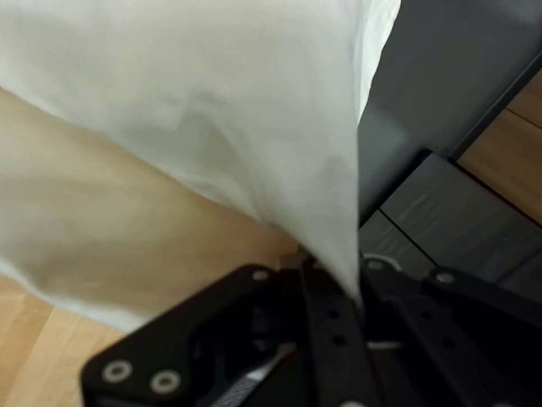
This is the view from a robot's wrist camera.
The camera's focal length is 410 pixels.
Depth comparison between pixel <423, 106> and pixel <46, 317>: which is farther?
Pixel <423, 106>
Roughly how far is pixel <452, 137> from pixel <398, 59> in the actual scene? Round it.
About 2 feet
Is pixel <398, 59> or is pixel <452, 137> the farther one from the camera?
Pixel <452, 137>
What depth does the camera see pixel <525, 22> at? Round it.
About 6 feet
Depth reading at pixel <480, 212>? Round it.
About 6 feet
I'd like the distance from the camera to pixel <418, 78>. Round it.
About 6 feet
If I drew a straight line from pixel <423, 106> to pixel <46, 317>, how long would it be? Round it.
About 6 feet
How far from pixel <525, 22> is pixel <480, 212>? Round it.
About 3 feet
